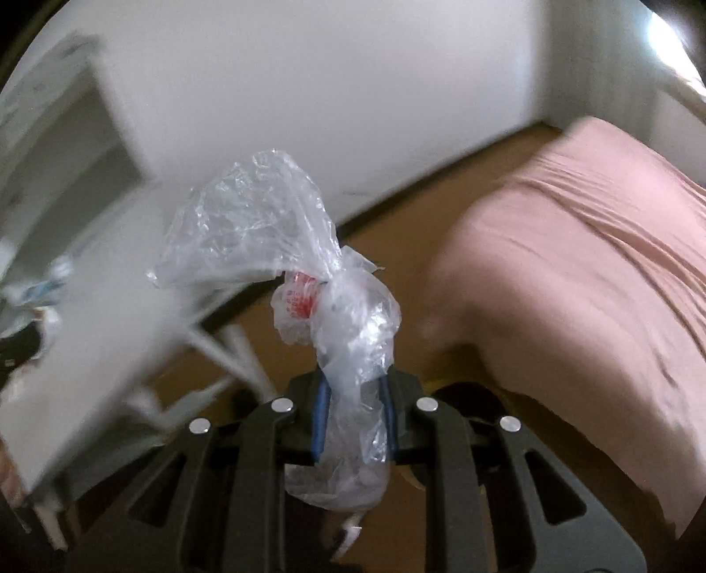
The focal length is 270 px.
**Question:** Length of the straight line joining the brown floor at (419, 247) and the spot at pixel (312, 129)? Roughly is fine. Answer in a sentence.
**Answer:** Measured in 3D, the distance from the brown floor at (419, 247) to the spot at pixel (312, 129) is 0.60 meters.

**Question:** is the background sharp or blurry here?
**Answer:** the background is pretty blurry, while the stuff near the gripper is clearer.

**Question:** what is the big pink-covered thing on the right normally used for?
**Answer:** sleeping or resting on

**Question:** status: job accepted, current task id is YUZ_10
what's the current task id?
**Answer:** the current task id is YUZ_10.

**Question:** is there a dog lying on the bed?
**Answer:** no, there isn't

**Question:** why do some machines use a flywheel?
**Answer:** a flywheel stores spinning energy so the machine runs more smoothly.

